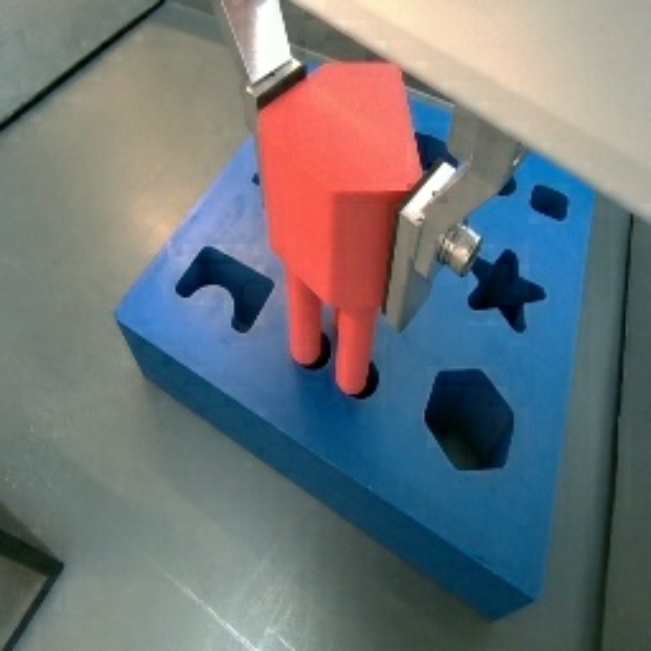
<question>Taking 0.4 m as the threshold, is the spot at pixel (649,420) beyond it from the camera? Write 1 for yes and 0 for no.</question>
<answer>0</answer>
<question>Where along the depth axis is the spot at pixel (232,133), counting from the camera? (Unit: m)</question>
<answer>about 0.371 m</answer>
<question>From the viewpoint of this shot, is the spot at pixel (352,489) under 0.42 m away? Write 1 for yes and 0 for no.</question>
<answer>1</answer>
